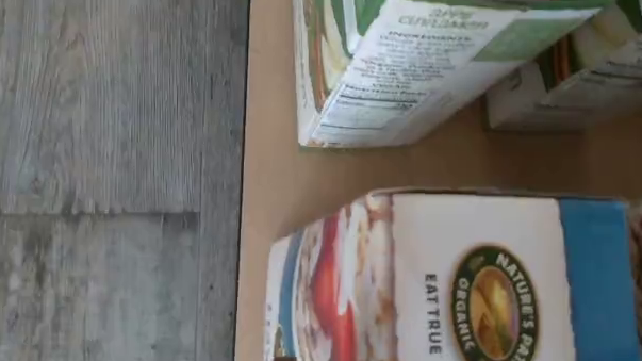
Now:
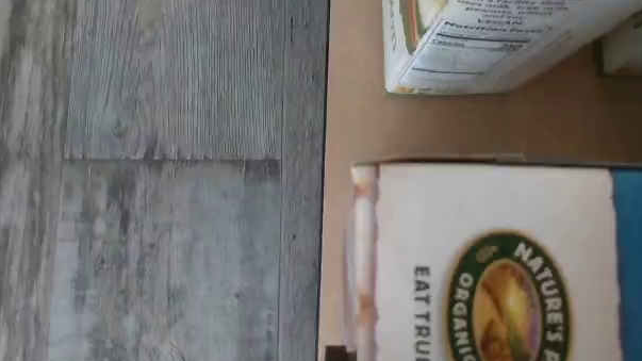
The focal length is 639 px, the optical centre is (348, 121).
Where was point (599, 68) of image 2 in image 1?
[486, 124]
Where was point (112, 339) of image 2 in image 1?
out of view
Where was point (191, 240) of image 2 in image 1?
[107, 292]
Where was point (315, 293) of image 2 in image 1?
[232, 341]
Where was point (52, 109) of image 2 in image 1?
out of view
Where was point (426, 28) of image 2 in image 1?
[330, 89]
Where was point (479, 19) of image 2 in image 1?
[373, 84]
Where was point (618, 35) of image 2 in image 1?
[498, 96]
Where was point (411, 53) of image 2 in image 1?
[319, 111]
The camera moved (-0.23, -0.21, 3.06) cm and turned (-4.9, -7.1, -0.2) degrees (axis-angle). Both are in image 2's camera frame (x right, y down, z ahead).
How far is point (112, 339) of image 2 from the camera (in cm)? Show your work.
Match in image 1: out of view, so can't triangulate
Estimated depth ≈ 37.7 cm
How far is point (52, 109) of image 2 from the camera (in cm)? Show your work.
Match in image 1: out of view, so can't triangulate
Estimated depth ≈ 39.9 cm
